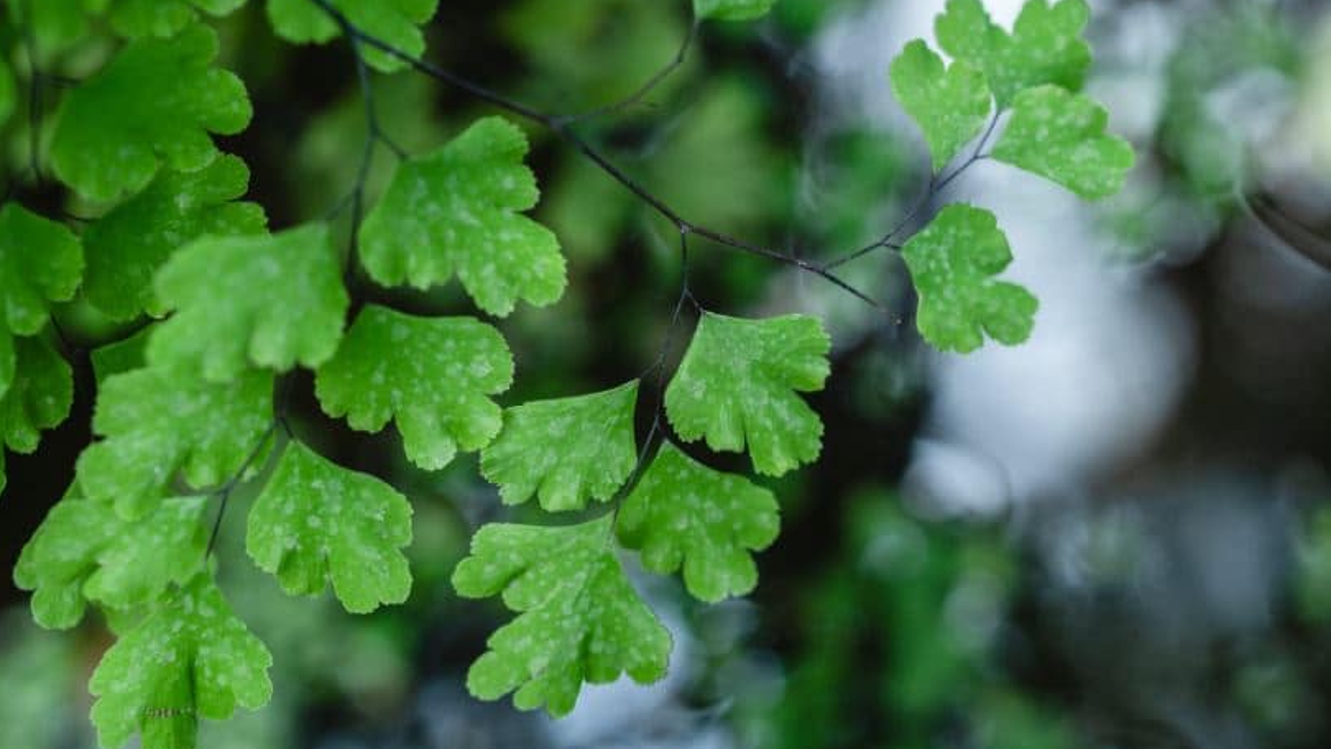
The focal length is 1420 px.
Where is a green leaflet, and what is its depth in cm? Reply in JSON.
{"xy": [559, 615], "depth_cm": 11.2}
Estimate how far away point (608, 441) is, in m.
0.114
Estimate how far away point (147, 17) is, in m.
0.096
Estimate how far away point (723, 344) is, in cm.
11.2
